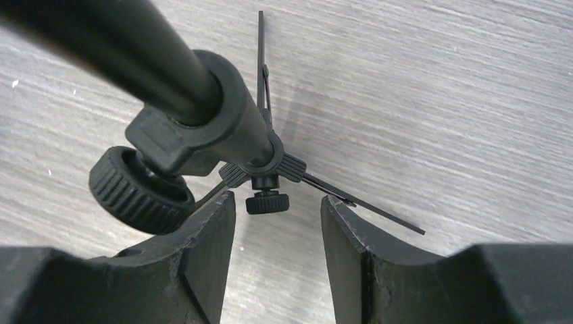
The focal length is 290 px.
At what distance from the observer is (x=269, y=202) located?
165 millimetres

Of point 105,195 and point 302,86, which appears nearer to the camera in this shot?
point 105,195

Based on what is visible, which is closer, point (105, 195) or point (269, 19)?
point (105, 195)

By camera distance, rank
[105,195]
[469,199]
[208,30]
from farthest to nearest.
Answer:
[208,30] > [469,199] > [105,195]

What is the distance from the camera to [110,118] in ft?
0.707

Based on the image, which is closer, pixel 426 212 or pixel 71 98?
pixel 426 212

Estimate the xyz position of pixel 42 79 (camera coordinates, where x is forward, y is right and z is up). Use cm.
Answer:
(22.1, -18.4, 6.6)

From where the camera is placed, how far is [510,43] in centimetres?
20.4

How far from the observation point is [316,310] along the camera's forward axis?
196mm

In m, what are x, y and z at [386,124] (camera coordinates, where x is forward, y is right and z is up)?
(0.204, 0.072, 0.029)

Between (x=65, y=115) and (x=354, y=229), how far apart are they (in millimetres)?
231

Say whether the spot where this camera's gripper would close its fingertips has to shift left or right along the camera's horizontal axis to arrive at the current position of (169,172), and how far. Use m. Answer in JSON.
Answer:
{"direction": "left", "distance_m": 0.030}

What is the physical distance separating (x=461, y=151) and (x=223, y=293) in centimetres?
17.9

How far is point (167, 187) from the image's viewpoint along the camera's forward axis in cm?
9.0

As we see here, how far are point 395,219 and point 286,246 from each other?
76 mm

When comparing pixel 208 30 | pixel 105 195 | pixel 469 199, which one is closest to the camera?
pixel 105 195

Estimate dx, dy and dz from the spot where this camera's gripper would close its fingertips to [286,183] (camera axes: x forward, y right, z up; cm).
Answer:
(5.6, 0.5, 0.6)

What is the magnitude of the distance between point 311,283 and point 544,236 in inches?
6.23

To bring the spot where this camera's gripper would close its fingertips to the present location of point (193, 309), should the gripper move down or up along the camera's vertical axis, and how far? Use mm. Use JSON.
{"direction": "down", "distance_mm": 22}

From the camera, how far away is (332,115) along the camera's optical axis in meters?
0.207

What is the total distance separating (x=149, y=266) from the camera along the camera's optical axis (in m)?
0.057

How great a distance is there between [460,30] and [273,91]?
0.141 metres

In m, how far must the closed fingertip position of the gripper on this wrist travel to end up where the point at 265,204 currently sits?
0.018

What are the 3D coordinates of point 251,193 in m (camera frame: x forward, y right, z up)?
(0.206, -0.022, -0.020)

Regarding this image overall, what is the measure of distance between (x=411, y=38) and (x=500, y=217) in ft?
0.455

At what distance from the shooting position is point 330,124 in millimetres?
206

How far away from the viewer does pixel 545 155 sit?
0.197 m
